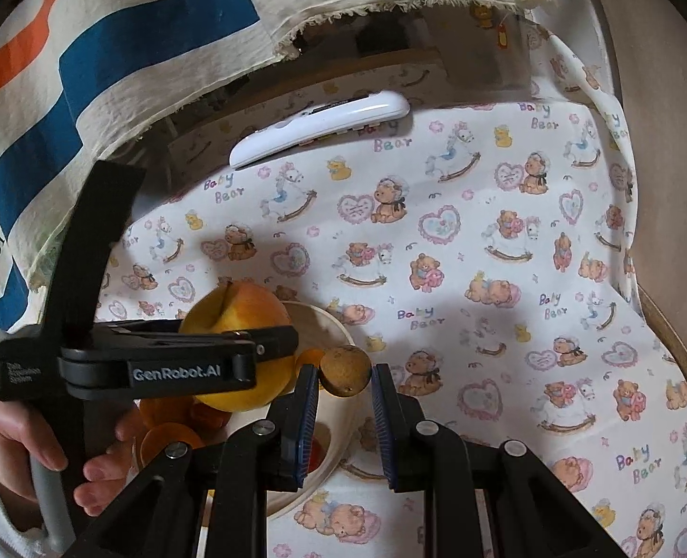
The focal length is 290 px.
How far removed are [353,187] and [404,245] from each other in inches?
2.63

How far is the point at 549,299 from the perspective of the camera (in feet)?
0.684

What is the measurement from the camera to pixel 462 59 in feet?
0.578

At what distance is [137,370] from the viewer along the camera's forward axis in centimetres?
8.2

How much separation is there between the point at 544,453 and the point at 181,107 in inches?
13.25

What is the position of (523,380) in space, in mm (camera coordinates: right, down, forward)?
(128, 70, 170)

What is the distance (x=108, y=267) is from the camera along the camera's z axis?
0.258 meters

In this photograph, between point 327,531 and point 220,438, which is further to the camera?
point 220,438

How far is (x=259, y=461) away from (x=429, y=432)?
0.047 m

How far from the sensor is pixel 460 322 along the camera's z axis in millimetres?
210

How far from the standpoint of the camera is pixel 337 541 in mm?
108

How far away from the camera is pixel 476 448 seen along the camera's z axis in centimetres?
6.6

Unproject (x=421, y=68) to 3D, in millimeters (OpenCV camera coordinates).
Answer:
(84, -231, 249)

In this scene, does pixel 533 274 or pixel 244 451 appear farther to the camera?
pixel 533 274

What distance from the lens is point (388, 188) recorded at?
21.2 centimetres

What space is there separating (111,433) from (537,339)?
0.302 meters

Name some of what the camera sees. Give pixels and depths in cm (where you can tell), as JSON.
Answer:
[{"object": "apple", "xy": [245, 309], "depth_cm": 16.8}, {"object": "small brown round fruit", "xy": [344, 370], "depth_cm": 11.1}, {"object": "plate", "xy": [340, 328], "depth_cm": 20.4}, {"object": "brown panel", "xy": [668, 165]}, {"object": "bear-print cloth", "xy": [487, 261], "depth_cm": 22.6}, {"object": "white remote", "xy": [321, 125], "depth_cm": 17.8}]

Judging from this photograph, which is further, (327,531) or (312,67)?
(312,67)
